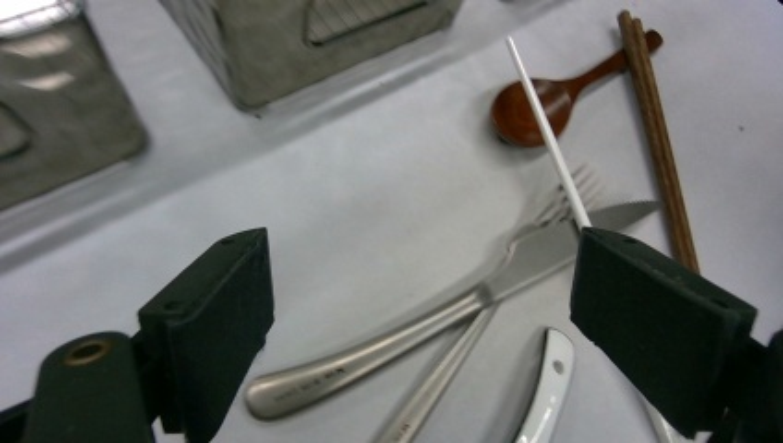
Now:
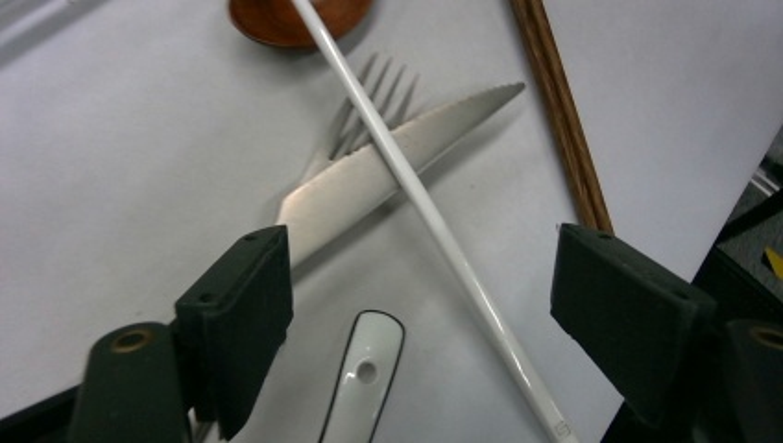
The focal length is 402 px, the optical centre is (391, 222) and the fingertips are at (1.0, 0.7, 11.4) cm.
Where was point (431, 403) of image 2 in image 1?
[585, 401]
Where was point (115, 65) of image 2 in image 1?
[404, 130]
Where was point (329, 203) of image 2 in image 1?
[537, 253]
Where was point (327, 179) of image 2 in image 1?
[541, 237]
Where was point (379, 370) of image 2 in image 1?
[565, 367]
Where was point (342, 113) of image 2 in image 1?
[548, 194]
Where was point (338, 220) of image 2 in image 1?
[544, 264]
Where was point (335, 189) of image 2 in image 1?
[545, 244]
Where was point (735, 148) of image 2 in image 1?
out of view
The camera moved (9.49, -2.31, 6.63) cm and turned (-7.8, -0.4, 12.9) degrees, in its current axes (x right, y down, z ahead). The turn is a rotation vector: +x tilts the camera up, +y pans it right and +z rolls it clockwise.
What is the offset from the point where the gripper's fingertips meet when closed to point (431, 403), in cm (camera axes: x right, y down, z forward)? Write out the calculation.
Match in image 1: (585, 401)
Lens distortion: small
With the camera's turn undone = (585, 401) rotated by (7.8, 0.4, -12.9) degrees = (608, 294)
Shift in x = 608 - 431 = 177 px
Pixels from centre = 608 - 391 = 217 px
Depth = (focal length × move right - pixels from centre × move ahead) / shift = (402 × 9.49 - 217 × 6.63) / 177 = (3814.98 - 1438.71) / 177 = 2376.27 / 177 = 13.4 cm
Right of the camera = (x - centre x) × depth / focal length = (431 - 391) × 13.4 / 402 = 1.3 cm
Down from the camera = (y - centre y) × depth / focal length = (403 - 222) × 13.4 / 402 = 6.0 cm
Offset = (right, down, depth) - fingertips = (1.3, 6.0, 13.4) - (1.0, 0.7, 11.4) = (0.3, 5.3, 2.0) cm
Between the fingers? no
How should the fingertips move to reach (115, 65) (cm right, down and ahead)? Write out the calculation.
Match in image 1: (404, 130)
Lens distortion: small
With the camera's turn undone = (404, 130) rotated by (7.8, 0.4, -12.9) degrees = (379, 70)
Shift in x = 379 - 115 = 264 px
Pixels from centre = 379 - 391 = -12 px
Depth = (focal length × move right - pixels from centre × move ahead) / shift = (402 × 9.49 - (-12) × 6.63) / 264 = (3814.98 - (-79.56)) / 264 = 3894.54 / 264 = 14.8 cm
Right of the camera = (x - centre x) × depth / focal length = (115 - 391) × 14.8 / 402 = -10.2 cm
Down from the camera = (y - centre y) × depth / focal length = (65 - 222) × 14.8 / 402 = -5.8 cm
Offset = (right, down, depth) - fingertips = (-10.2, -5.8, 14.8) - (1.0, 0.7, 11.4) = (-11.2, -6.5, 3.4) cm
Between the fingers? no
